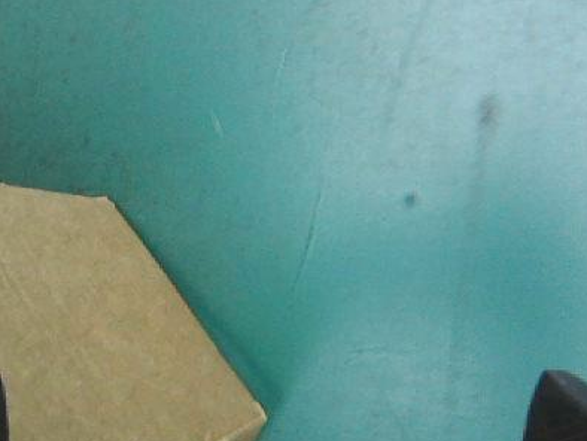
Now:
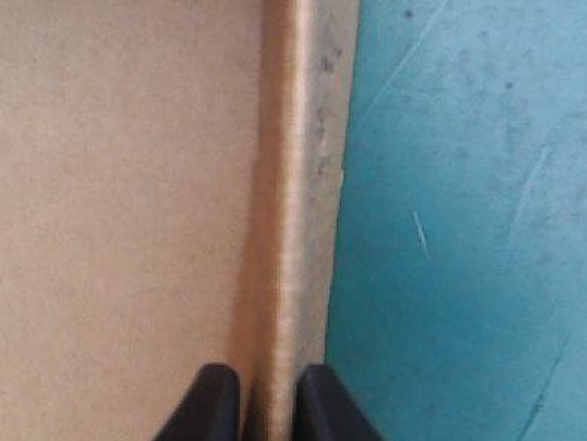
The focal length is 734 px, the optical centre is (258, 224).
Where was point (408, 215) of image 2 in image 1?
[208, 114]
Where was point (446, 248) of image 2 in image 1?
[235, 133]
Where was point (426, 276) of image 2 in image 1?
[226, 155]
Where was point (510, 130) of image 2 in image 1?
[262, 42]
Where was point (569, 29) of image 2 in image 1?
out of view
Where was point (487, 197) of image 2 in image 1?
[255, 92]
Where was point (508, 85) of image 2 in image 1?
[256, 12]
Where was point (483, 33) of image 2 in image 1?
out of view
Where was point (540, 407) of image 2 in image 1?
[312, 235]
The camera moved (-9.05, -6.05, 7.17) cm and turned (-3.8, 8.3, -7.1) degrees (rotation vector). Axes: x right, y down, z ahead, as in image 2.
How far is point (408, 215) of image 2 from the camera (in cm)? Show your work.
In image 1: (208, 114)
Lens distortion: small
Without the rotation = (208, 114) rotated by (3.8, -8.3, 7.1) degrees = (116, 49)
Disparity in x = 116 - 408 = -292 px
Pixels from centre = 116 - 258 = -142 px
Depth = (focal length * move right - pixels from centre * move ahead) / disparity = (734 * (-9.05) - (-142) * 7.17) / (-292) = (-6642.7 - (-1018.14)) / (-292) = -5624.56 / (-292) = 19.3 cm
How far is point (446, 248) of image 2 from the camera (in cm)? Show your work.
In image 1: (235, 133)
Lens distortion: small
Without the rotation = (235, 133) rotated by (3.8, -8.3, 7.1) degrees = (142, 73)
Disparity in x = 142 - 446 = -304 px
Pixels from centre = 142 - 258 = -116 px
Depth = (focal length * move right - pixels from centre * move ahead) / disparity = (734 * (-9.05) - (-116) * 7.17) / (-304) = (-6642.7 - (-831.72)) / (-304) = -5810.98 / (-304) = 19.1 cm
